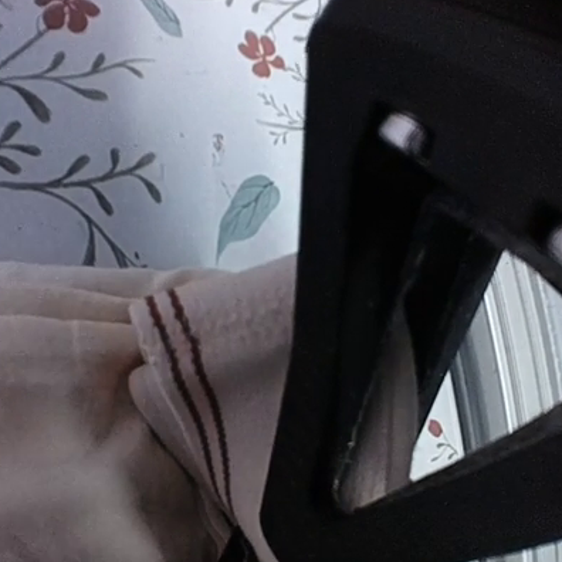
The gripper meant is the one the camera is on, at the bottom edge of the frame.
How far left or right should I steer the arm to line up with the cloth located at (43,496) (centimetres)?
4.8 centimeters to the left.
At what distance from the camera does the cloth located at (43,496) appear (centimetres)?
The camera is 7.8 centimeters from the cloth located at (43,496).
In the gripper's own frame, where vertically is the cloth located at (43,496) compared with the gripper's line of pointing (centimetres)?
About 2.0 centimeters up.
